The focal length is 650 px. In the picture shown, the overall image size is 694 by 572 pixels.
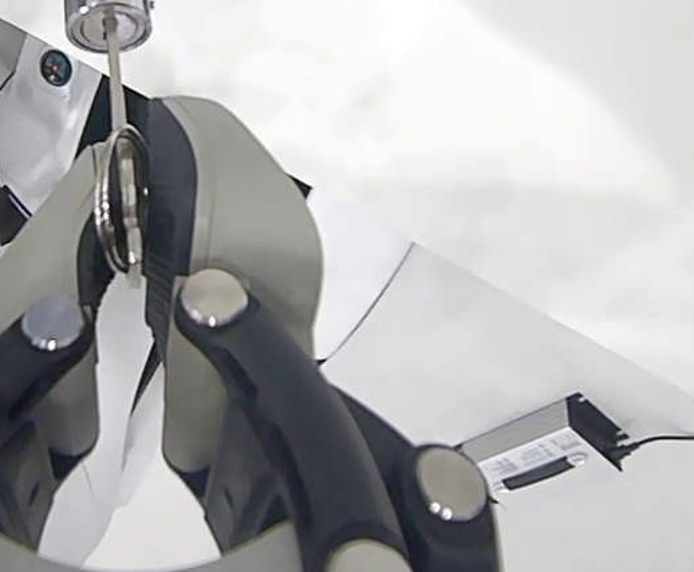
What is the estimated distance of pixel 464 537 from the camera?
0.259 ft

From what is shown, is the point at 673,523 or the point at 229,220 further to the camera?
the point at 673,523

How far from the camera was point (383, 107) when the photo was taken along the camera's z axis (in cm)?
42.8

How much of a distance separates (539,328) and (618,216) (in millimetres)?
882

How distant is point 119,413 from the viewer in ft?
1.504

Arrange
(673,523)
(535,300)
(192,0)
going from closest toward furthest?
(192,0)
(535,300)
(673,523)

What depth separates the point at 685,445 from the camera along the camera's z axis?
1436 mm

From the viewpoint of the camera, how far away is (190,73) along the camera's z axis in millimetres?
433

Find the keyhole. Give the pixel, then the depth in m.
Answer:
[109, 28], 0.115 m

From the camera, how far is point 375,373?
4.736ft

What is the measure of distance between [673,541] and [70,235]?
5.681 feet

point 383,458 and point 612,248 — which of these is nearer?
point 383,458

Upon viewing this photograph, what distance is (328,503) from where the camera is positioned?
72mm

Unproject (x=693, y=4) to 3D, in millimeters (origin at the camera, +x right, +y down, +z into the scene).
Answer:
(181, -146, 365)

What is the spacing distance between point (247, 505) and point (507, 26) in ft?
1.194

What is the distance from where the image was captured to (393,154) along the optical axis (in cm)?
44.8

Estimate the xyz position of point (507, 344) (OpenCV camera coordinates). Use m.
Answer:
(0.278, 0.105, 1.336)

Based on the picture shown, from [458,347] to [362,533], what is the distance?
4.288 feet
